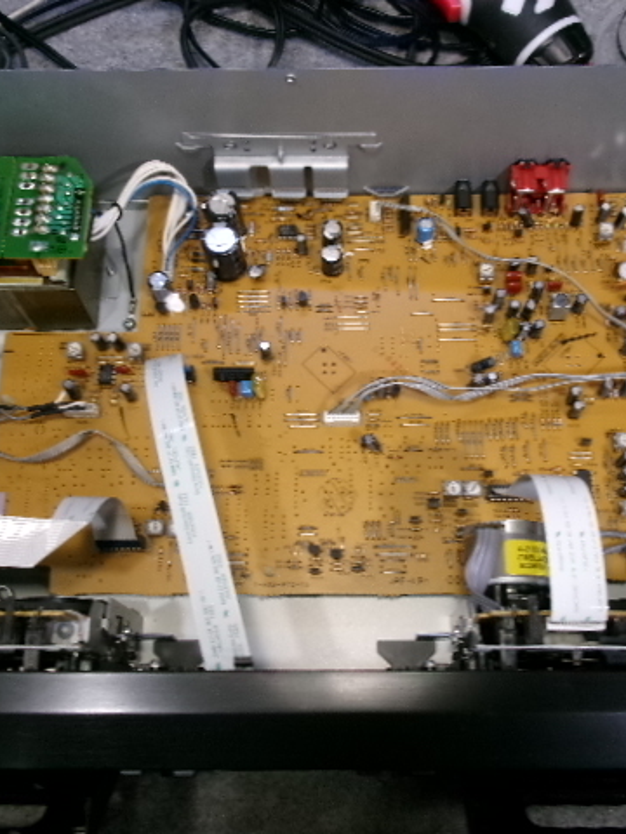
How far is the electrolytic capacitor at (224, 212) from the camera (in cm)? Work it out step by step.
Edges: (209, 195), (243, 234)
Real span ≈ 2.5 cm
Span in the image = √((243 − 209)² + (234 − 195)²) = 52 px
Focal length ≈ 900 px
Depth = focal length × real span / span in the image = 900 × 2.5 / 52 = 43.3 cm
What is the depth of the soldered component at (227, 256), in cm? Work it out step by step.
Edges: (217, 223), (230, 282)
Real span ≈ 2.9 cm
Span in the image = √((230 − 217)² + (282 − 223)²) = 60 px
Depth = focal length × real span / span in the image = 900 × 2.9 / 60 = 43.5 cm
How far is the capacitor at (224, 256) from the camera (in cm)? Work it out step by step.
Edges: (218, 223), (230, 281)
Real span ≈ 2.8 cm
Span in the image = √((230 − 218)² + (281 − 223)²) = 59 px
Depth = focal length × real span / span in the image = 900 × 2.8 / 59 = 42.7 cm
